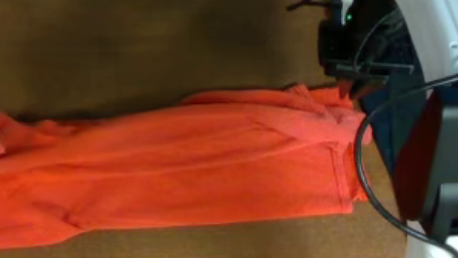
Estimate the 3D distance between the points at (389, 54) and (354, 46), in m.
0.044
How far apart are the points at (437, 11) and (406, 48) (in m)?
0.220
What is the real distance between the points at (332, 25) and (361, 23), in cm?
6.8
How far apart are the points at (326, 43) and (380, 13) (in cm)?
8.5
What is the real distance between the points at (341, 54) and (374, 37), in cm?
4.5
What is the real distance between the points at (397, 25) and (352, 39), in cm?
5.0
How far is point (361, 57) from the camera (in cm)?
78.5
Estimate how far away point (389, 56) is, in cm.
79.0
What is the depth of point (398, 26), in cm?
75.2
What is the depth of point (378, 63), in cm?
78.3
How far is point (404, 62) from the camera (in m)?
0.784
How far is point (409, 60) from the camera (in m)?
0.786
